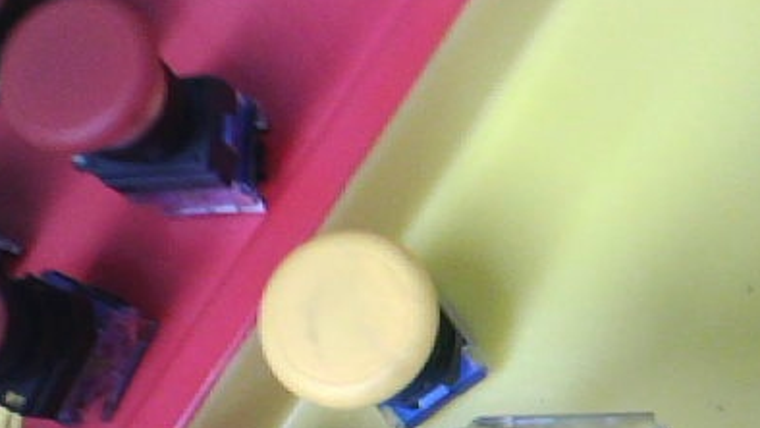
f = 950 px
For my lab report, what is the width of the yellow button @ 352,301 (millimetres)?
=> 38 millimetres
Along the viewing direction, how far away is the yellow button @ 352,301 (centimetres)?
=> 19.9 centimetres
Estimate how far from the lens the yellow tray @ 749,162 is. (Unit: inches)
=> 10.6 inches
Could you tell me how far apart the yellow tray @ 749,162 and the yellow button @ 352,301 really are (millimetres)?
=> 129 millimetres
